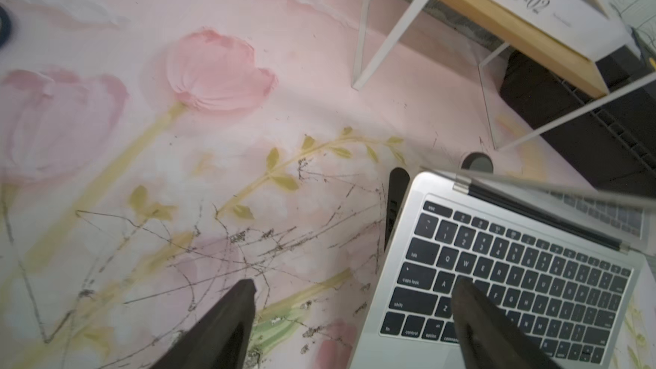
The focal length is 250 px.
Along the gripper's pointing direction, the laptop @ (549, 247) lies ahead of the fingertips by 103mm.
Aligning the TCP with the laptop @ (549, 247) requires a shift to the right.
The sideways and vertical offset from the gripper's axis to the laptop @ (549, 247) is 176mm right and 87mm down.
